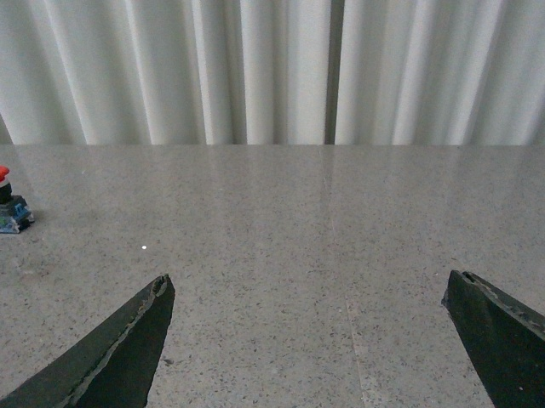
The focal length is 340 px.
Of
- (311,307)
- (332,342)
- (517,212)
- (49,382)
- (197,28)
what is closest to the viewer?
(49,382)

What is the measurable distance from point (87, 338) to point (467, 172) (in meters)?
0.606

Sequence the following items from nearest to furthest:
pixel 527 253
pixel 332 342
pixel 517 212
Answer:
pixel 332 342, pixel 527 253, pixel 517 212

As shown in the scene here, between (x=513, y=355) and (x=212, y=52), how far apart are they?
2.127 ft

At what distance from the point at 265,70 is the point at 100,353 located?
24.99 inches

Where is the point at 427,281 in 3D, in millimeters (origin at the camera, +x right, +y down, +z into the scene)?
(152, 73, 332)

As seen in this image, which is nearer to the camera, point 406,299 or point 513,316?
point 513,316

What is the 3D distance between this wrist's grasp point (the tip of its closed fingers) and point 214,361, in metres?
0.192

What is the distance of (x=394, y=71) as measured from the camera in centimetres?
62.5

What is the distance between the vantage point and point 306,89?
0.641 meters

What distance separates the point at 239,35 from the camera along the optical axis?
0.611m

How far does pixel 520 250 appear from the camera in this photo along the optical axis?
0.372 metres

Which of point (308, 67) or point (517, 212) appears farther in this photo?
point (308, 67)

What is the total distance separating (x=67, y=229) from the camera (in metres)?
0.417

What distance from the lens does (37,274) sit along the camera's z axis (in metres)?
0.346

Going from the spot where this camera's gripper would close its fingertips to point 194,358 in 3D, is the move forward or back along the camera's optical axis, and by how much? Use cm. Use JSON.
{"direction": "forward", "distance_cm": 16.1}

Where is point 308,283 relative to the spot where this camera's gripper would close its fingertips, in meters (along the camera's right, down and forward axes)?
(0.027, 0.051, 0.232)

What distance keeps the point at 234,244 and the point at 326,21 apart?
0.430 m

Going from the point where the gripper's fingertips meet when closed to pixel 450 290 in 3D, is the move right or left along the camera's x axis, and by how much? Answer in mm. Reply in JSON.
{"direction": "right", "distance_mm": 45}

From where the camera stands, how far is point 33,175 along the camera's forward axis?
56.1cm

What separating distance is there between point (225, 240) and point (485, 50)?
1.839 feet

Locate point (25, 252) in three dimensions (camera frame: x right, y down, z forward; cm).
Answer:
(-27.9, 5.0, 37.8)

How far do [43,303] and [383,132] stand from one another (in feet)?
2.042

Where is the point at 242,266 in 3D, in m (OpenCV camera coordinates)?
(-0.032, 0.061, 0.355)

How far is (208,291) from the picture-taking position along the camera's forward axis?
0.323m

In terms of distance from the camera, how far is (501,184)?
510 millimetres

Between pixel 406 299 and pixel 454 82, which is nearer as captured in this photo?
pixel 406 299
